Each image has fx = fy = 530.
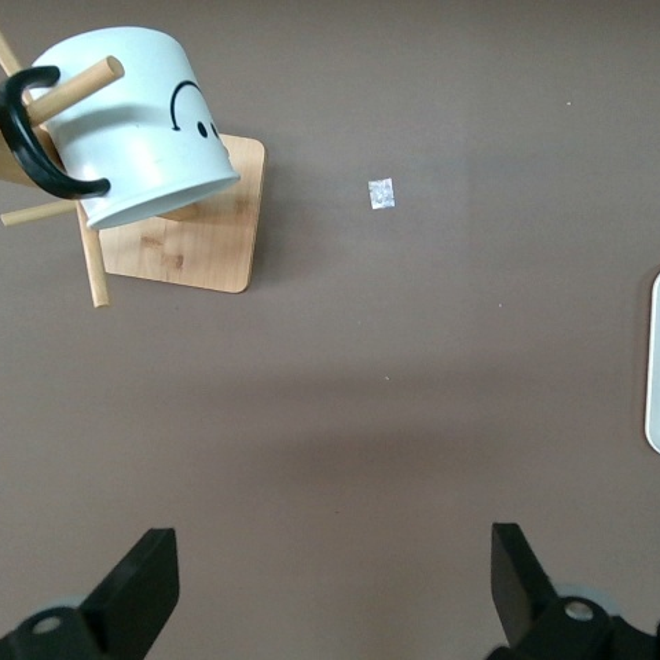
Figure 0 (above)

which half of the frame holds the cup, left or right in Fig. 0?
left

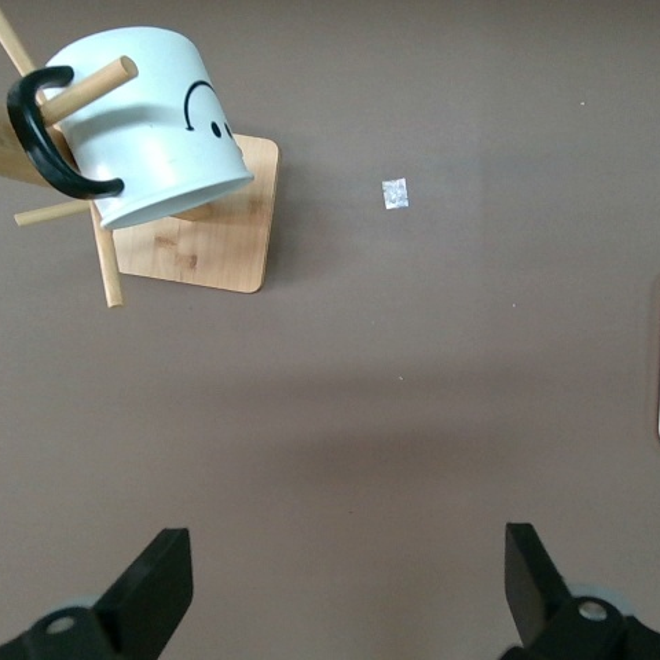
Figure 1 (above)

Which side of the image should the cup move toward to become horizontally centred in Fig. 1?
right

